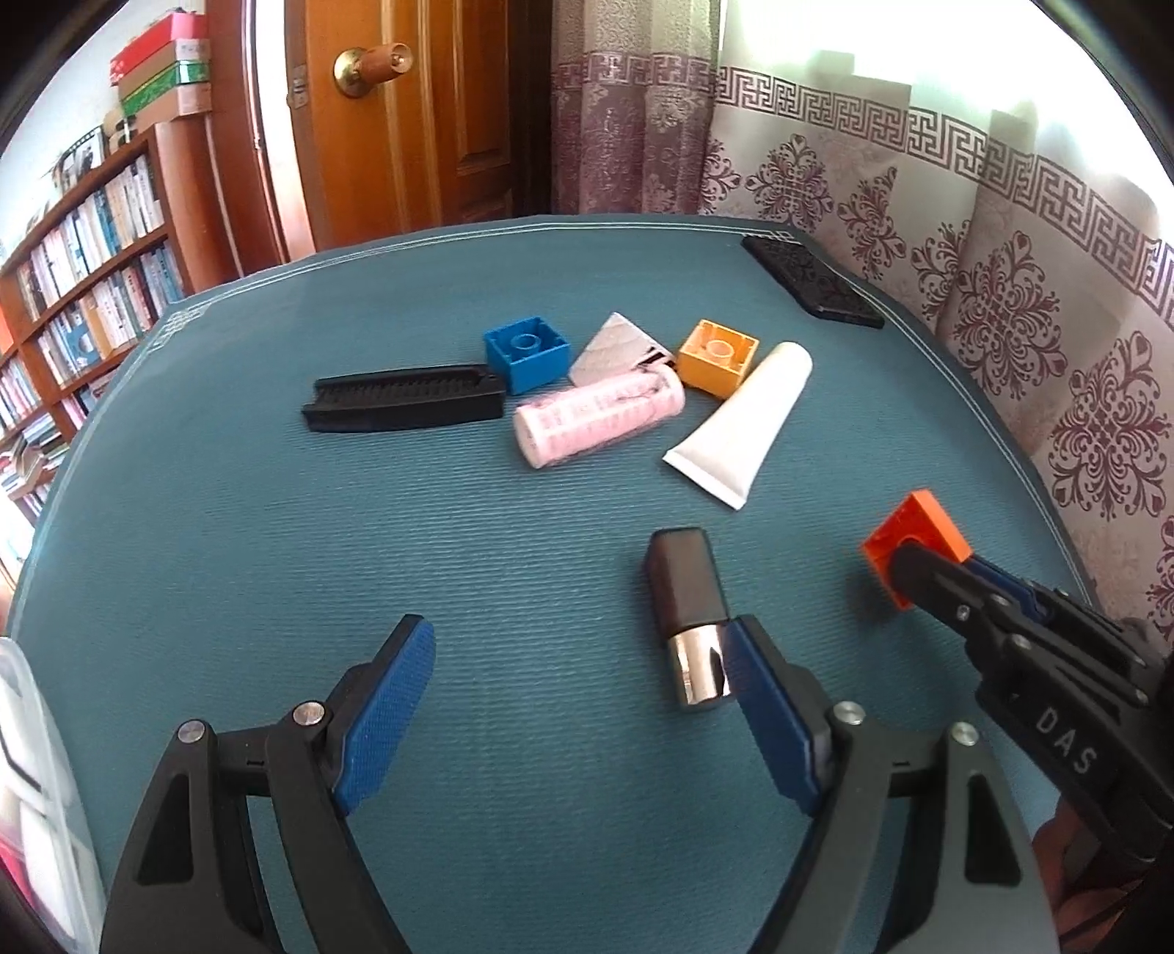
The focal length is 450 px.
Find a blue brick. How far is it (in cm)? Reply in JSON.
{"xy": [527, 353], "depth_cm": 20.3}
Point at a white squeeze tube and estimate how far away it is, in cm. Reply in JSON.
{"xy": [742, 423], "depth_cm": 18.4}
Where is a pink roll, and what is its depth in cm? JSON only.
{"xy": [599, 419], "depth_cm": 17.7}
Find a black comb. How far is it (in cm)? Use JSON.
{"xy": [404, 401], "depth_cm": 19.0}
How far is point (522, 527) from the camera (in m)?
0.17
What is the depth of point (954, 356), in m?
0.27
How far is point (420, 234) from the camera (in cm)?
38.3
